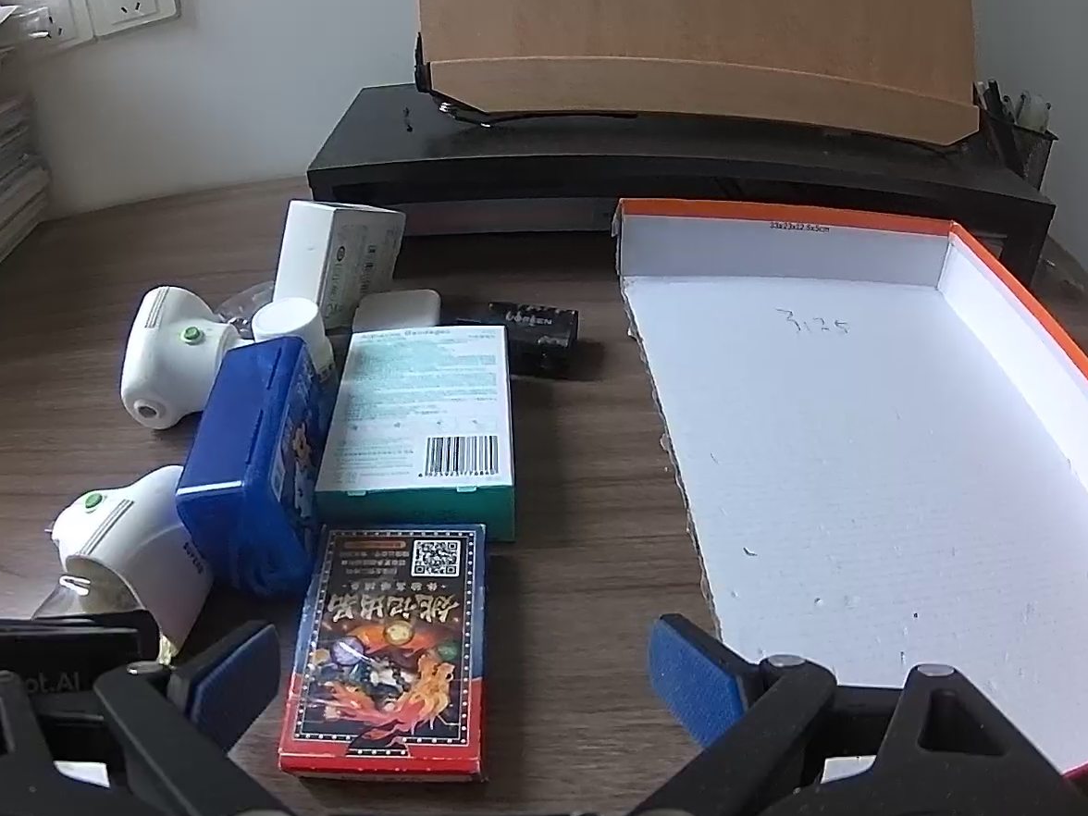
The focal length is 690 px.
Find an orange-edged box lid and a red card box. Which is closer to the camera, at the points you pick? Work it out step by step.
Orange-edged box lid: pixel (876, 463), depth ≈ 26.2 cm
Red card box: pixel (390, 648), depth ≈ 20.2 cm
Comparison: 20.2 < 26.2
Answer: red card box
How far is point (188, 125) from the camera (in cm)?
52.3
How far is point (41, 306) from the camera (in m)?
0.43
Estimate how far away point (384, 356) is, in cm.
28.8
